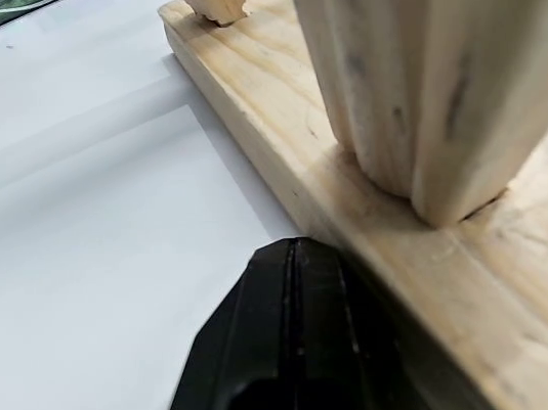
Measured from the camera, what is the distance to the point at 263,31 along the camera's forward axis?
6.20 inches

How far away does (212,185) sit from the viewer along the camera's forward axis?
137 mm

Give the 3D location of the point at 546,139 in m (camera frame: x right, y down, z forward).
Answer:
(0.066, -0.016, 0.073)

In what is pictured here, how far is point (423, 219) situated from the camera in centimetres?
6.5

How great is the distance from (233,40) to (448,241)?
142 mm

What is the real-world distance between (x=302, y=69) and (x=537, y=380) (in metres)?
0.11

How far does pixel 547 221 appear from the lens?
6.1 centimetres

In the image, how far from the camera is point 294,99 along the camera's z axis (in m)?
0.11

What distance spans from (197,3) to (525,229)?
183 millimetres

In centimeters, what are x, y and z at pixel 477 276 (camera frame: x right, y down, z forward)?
(4.0, 1.4, 5.8)

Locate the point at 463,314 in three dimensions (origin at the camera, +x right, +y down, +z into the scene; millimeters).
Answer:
(35, 20, 55)

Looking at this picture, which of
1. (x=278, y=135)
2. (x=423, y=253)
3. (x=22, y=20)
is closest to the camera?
(x=423, y=253)

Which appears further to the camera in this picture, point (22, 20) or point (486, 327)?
point (22, 20)

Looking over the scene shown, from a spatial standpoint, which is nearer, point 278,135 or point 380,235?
point 380,235

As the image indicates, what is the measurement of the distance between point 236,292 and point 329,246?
25 mm

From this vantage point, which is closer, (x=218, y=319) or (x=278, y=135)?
(x=218, y=319)

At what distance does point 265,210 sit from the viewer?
0.12 m

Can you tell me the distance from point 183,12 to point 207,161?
11.1 cm

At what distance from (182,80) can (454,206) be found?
192 millimetres

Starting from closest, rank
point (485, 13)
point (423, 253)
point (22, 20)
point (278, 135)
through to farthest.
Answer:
point (485, 13) < point (423, 253) < point (278, 135) < point (22, 20)

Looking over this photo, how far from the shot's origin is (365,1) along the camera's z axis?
0.176 ft

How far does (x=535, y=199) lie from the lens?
6.4 cm

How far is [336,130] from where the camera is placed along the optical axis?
3.20 inches
